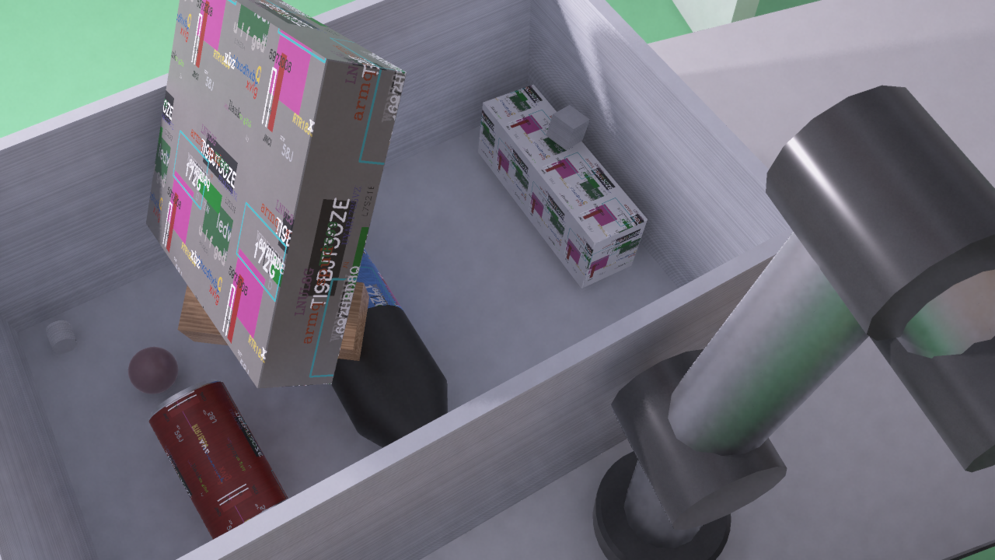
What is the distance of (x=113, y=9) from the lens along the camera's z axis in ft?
8.032

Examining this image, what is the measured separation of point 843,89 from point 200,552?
85.4 centimetres

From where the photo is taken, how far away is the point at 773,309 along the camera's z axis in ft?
1.613

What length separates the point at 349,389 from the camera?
0.770m

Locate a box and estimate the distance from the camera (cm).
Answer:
[270, 177], 57.8 cm

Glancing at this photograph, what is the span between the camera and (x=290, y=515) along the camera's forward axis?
22.18 inches

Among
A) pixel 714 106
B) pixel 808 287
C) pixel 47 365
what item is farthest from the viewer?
pixel 714 106

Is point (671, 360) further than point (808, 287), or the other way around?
point (671, 360)

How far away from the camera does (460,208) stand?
959mm

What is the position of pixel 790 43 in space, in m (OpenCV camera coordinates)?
(0.349, -0.282, 1.094)

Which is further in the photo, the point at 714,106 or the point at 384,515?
the point at 714,106

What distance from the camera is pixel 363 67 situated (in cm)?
53.2

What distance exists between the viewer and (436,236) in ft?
3.085

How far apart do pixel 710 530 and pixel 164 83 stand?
0.578 m

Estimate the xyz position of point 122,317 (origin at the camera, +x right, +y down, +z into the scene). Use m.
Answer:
(-0.363, 0.036, 0.889)

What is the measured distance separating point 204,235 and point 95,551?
0.988 feet

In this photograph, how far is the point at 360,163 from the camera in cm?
56.0

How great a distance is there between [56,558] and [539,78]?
2.079 ft
